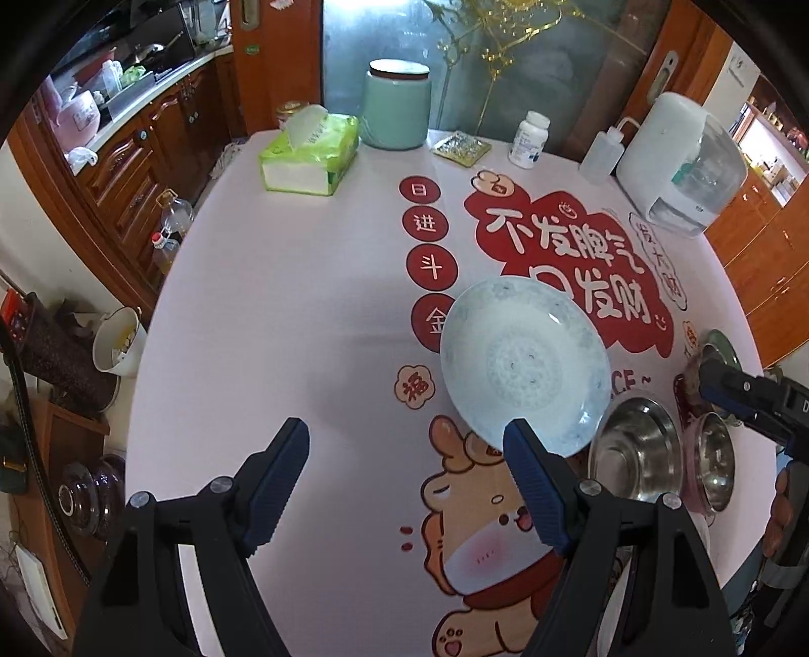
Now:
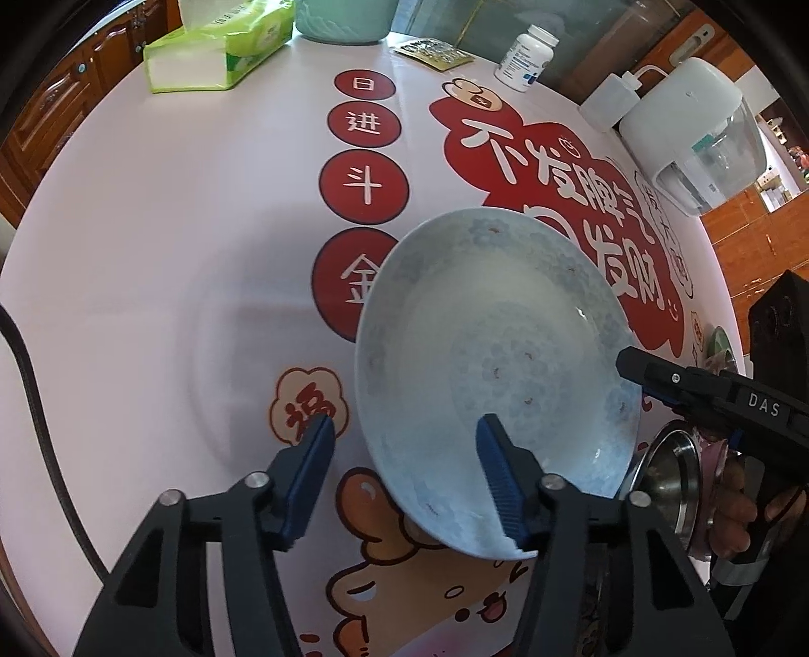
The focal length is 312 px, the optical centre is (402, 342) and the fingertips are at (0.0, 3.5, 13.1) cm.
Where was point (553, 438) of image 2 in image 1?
[550, 402]
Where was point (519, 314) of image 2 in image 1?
[523, 333]
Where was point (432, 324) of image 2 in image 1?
[474, 341]
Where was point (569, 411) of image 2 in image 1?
[560, 388]
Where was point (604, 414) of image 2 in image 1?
[586, 390]
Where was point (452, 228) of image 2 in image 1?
[482, 290]
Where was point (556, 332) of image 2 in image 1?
[547, 342]
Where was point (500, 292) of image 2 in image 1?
[511, 322]
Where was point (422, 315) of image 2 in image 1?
[469, 336]
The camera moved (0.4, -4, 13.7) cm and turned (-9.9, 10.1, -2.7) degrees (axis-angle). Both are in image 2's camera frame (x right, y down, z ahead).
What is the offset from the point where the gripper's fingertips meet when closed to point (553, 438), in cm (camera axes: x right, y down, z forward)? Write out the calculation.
Match in image 1: (550, 402)
Lens distortion: significant, but it mostly cancels in the depth
Corrected for the turn = (550, 402) rotated by (9.9, -10.1, 2.7) degrees = (484, 350)
Disparity in y = 350 - 438 = -88 px
Pixels from centre = 350 - 342 = 8 px
Depth = (focal length × move down - pixels from centre × move ahead) / disparity = (312 × (-4) - 8 × 13.7) / (-88) = (-1248 - 109.6) / (-88) = -1357.6 / (-88) = 15.4 cm
Right of the camera ≈ 8.4 cm
Down from the camera ≈ 5.4 cm
Offset = (right, down, depth) - fingertips = (8.4, 5.4, 15.4) - (0.0, 3.5, 13.1) = (8.4, 1.9, 2.3) cm
Between the fingers? no
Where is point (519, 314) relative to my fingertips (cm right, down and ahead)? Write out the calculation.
Match in image 1: (523, 333)
Lens distortion: too large to triangulate
Depth ≈ 16.8 cm
Right of the camera ≈ 6.6 cm
Down from the camera ≈ -1.6 cm
Offset = (right, down, depth) - fingertips = (6.6, -1.6, 16.8) - (0.0, 3.5, 13.1) = (6.6, -5.1, 3.7) cm
Between the fingers? no
